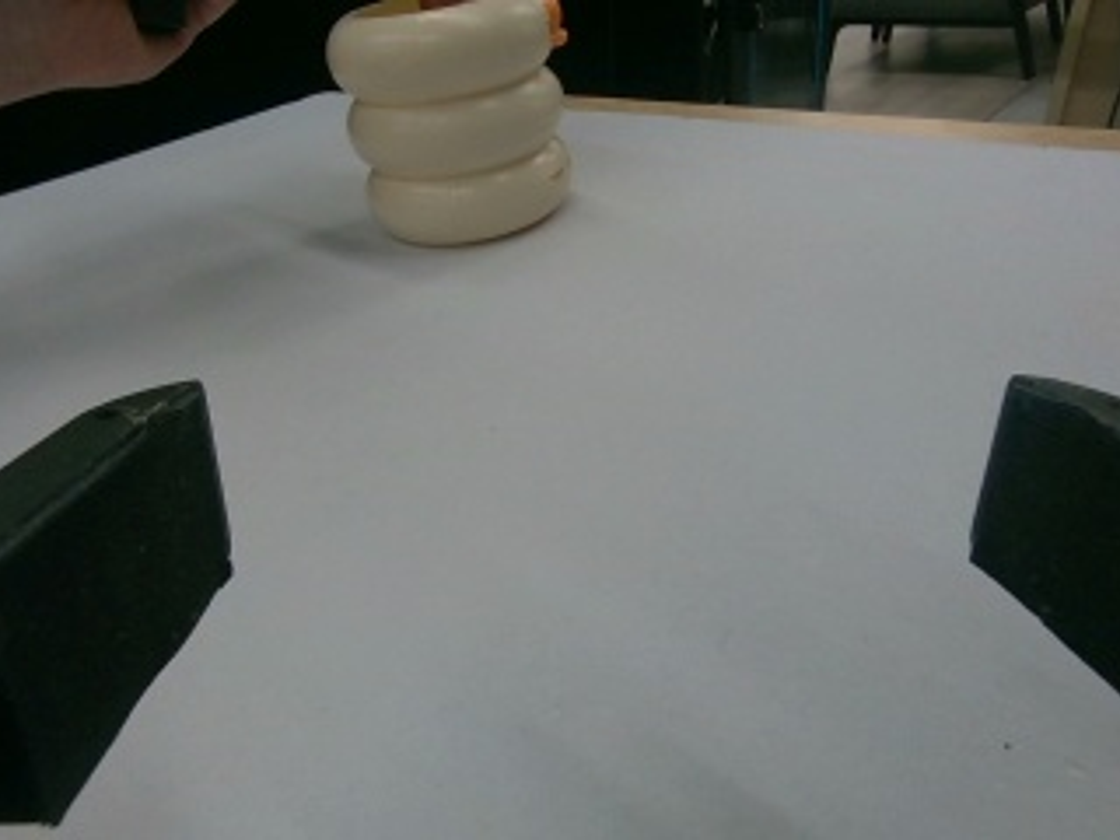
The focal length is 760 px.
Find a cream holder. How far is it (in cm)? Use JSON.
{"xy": [449, 82], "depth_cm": 31.6}
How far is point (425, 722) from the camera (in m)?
0.155
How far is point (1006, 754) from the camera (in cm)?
13.2
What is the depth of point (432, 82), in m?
0.316
